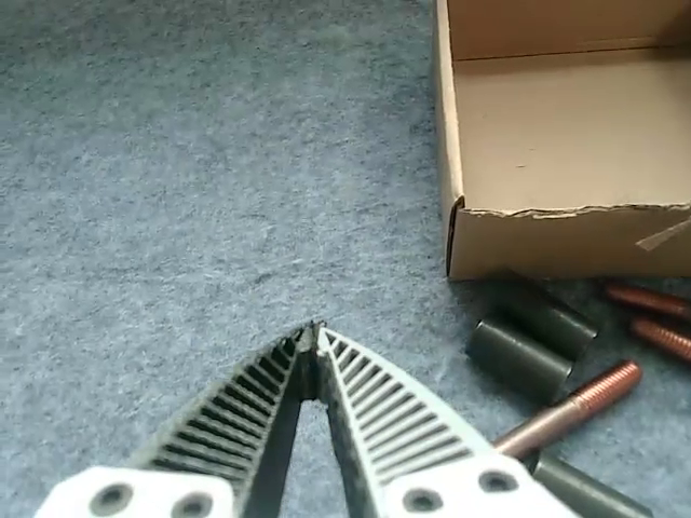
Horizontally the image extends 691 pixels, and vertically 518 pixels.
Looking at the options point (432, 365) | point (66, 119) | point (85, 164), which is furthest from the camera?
point (66, 119)

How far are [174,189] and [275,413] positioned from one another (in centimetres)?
19.2

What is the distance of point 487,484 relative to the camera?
0.251 feet

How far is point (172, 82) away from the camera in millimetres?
314

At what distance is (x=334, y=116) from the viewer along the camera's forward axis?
0.274 metres

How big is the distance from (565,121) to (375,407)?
20.5 cm

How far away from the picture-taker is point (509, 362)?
6.73 inches

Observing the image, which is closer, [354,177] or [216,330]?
[216,330]

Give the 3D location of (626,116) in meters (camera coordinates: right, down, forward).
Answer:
(0.139, -0.071, 0.241)

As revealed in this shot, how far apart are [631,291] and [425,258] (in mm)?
79

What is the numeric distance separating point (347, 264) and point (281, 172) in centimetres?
7.1

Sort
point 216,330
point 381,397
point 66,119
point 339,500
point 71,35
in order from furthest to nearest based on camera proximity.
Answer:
point 71,35, point 66,119, point 216,330, point 339,500, point 381,397

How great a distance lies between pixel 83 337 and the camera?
0.216 m

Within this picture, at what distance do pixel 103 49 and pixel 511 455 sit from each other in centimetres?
36.3

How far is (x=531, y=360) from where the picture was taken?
168 millimetres

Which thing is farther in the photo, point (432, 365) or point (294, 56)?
point (294, 56)

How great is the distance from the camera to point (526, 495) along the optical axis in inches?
2.82

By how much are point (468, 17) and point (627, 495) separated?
0.234 m

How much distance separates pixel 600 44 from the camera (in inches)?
10.52

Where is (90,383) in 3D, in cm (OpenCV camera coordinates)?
(-10.6, 5.1, 20.3)

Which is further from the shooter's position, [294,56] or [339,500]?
[294,56]

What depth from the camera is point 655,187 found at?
216mm

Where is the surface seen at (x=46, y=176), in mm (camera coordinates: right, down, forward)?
(-170, -48, 280)
